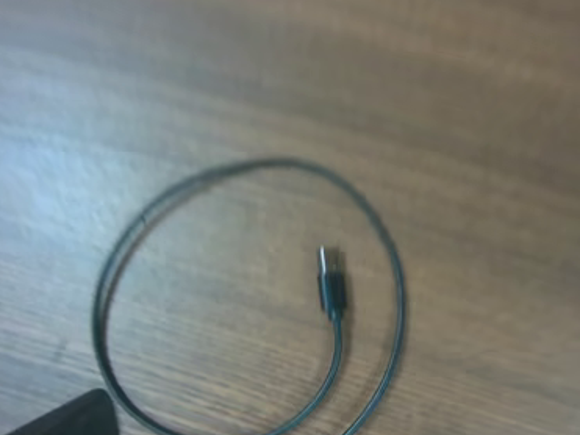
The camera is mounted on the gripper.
Input: Does the point at (491,366) or the point at (75,99) sit farther from the camera? Return JSON.
Output: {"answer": "point at (75,99)"}
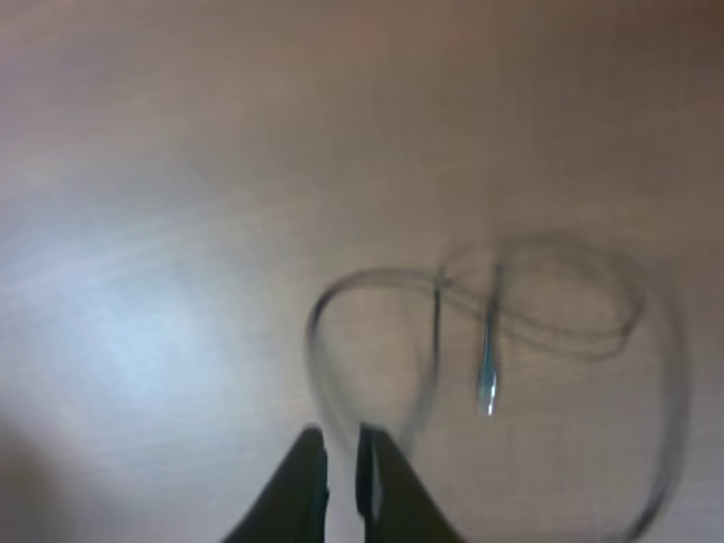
Input: Does the point at (77,151) or the point at (631,323) sit farther from the camera? Return JSON.
Output: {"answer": "point at (77,151)"}
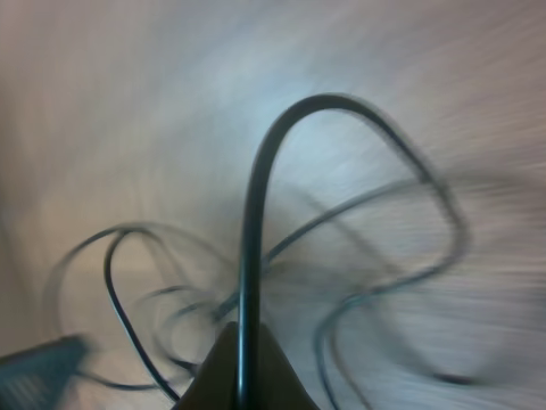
Input: Does the point at (526,67) or the point at (360,119) sit farther from the camera? Return JSON.
Output: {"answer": "point at (360,119)"}
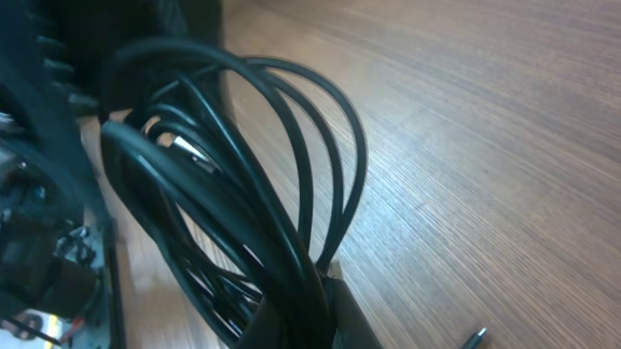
Input: Does the point at (12,33) or the point at (142,256) sit farther from the camera? Return JSON.
Output: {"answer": "point at (142,256)"}
